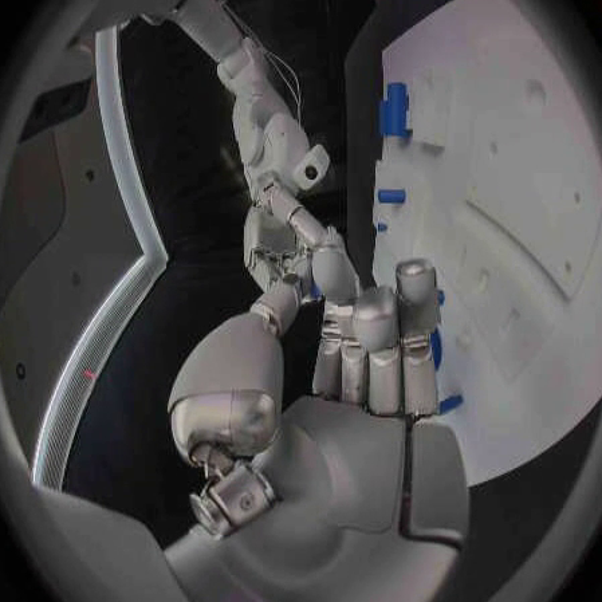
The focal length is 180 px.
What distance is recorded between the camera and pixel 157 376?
30.25 inches

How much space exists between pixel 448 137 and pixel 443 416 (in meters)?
0.240

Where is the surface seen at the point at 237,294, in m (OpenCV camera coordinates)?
(-0.382, -0.032, 1.053)

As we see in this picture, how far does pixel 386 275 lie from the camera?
0.336m

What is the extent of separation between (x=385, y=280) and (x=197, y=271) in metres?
1.391

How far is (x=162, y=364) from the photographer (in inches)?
31.95

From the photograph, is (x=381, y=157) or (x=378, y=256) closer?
(x=381, y=157)

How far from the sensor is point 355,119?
0.404 metres

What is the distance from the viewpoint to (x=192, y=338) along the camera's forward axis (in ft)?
2.936

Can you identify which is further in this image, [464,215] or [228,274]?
[228,274]

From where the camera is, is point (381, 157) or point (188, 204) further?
point (188, 204)

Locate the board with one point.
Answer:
(520,172)

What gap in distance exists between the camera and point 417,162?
0.171 meters

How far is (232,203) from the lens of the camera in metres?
1.125

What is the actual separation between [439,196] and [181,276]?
1.617m

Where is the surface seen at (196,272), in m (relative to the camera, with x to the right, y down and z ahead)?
(-0.831, -0.174, 1.288)

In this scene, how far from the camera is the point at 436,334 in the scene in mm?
167

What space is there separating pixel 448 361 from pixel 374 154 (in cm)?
35.7
